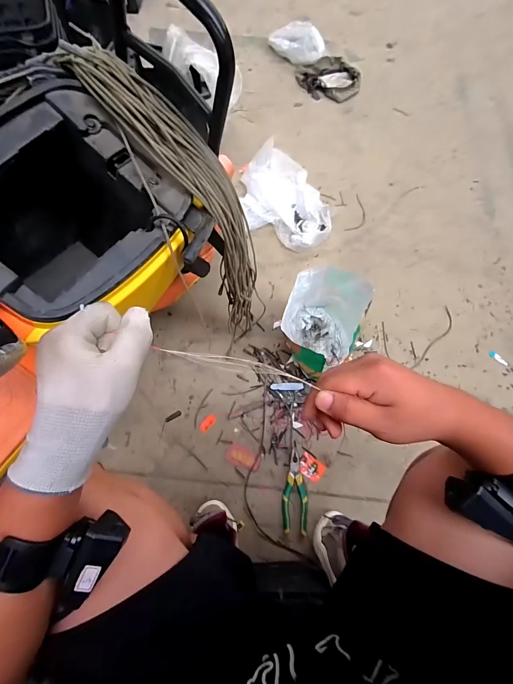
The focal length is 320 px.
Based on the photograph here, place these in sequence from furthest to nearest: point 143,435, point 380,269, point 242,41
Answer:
point 242,41
point 380,269
point 143,435

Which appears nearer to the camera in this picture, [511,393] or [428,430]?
[428,430]

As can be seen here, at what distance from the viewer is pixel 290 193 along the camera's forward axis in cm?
117.4

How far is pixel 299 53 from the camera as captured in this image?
4.876 feet

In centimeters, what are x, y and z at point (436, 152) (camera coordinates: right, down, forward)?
(76.7, -80.7, 134.4)

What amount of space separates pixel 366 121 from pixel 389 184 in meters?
0.399

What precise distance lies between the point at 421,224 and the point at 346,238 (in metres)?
0.290

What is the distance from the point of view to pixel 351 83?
1434 millimetres

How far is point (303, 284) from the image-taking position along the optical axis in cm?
83.2

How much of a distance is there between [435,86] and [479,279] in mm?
1007

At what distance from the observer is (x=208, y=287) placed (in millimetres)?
951

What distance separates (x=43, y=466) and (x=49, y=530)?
0.057m

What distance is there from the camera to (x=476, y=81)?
1447 millimetres

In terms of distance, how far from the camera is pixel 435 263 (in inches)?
42.62

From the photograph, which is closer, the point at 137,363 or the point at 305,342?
the point at 137,363

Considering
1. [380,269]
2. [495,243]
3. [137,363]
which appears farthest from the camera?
[495,243]

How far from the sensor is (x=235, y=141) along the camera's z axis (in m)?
1.343

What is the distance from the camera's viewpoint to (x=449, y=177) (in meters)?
1.267

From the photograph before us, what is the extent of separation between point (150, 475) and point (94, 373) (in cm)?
67.7

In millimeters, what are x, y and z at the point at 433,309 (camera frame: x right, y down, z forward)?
(575, -105, 1028)

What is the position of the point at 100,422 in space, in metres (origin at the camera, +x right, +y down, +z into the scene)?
(-0.119, 0.062, 0.241)

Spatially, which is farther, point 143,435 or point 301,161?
point 301,161

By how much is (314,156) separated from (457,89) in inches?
32.87
